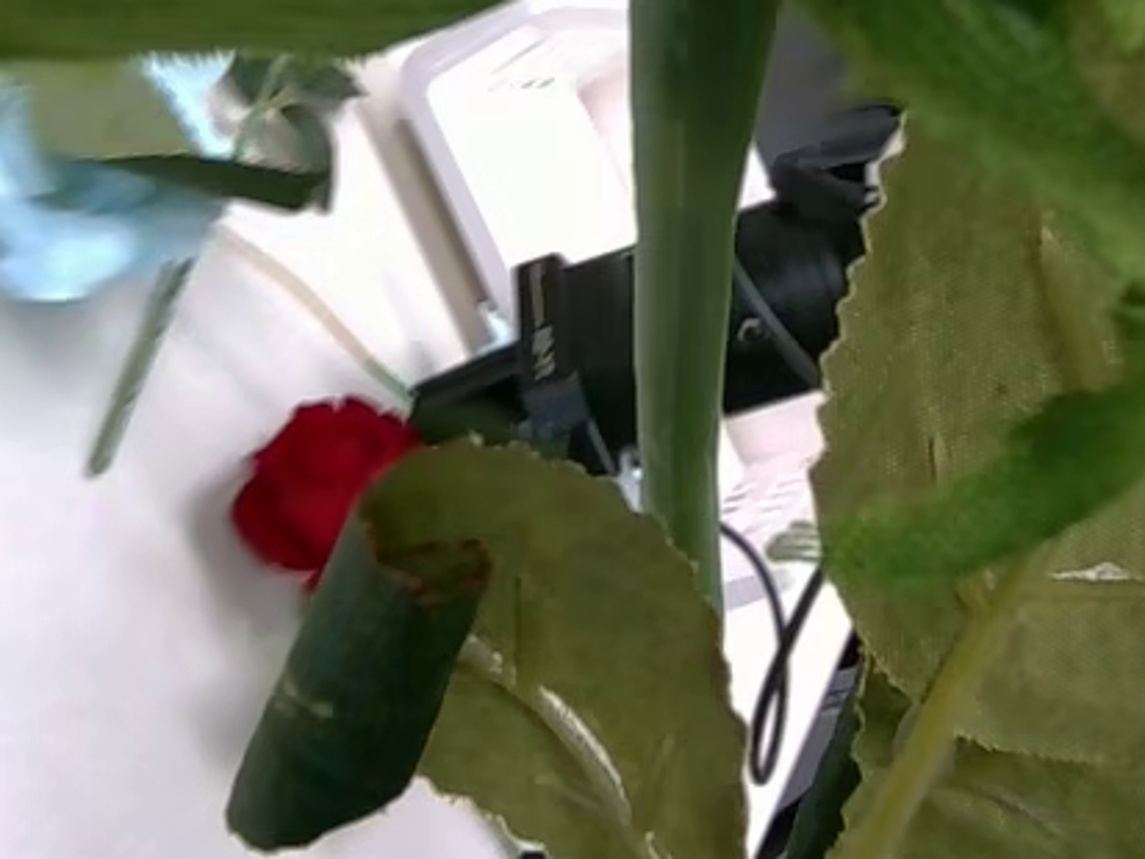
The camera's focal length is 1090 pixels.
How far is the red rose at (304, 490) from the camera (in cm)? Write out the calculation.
Physical span ≈ 7.6 cm
Opposite edges: (258, 552), (370, 404)
Apparent span = √((370 - 258)² + (552 - 404)²) = 186 px
Depth = focal length · physical span / apparent span = 1090 · 7.6 / 186 = 44.5 cm
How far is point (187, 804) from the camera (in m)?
0.38
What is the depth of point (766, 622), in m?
0.81
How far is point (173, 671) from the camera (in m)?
0.39
